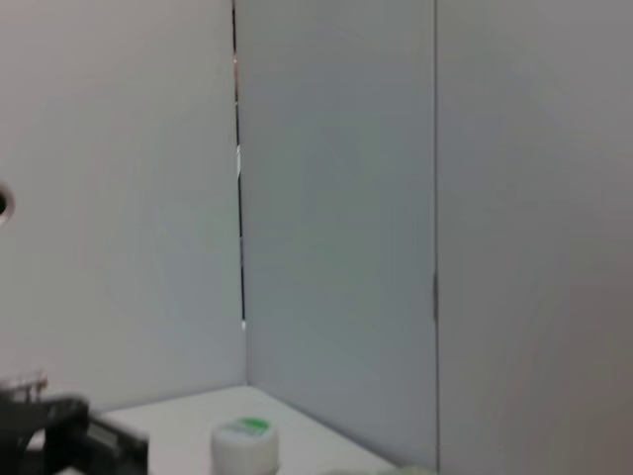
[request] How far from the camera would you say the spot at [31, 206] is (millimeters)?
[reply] 756 mm
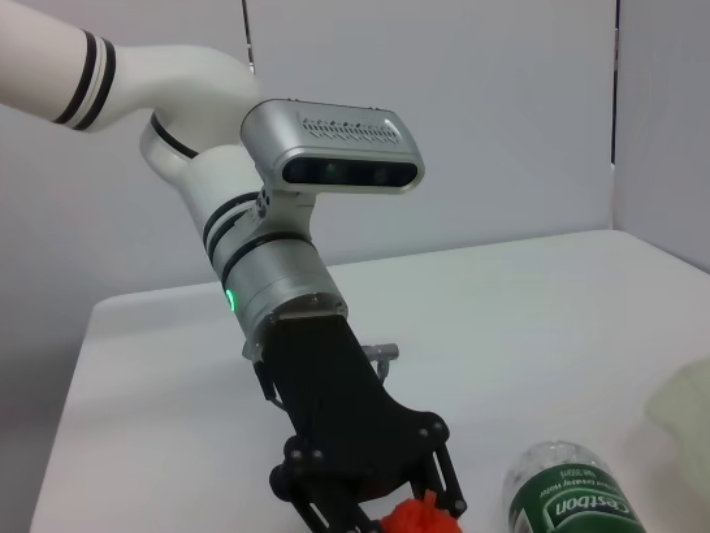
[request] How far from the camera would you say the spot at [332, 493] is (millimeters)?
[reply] 346 mm
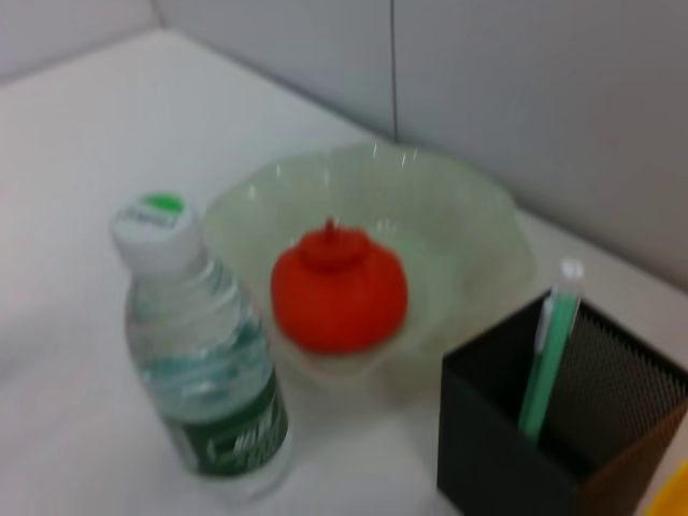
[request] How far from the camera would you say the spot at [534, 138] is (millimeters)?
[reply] 479 mm
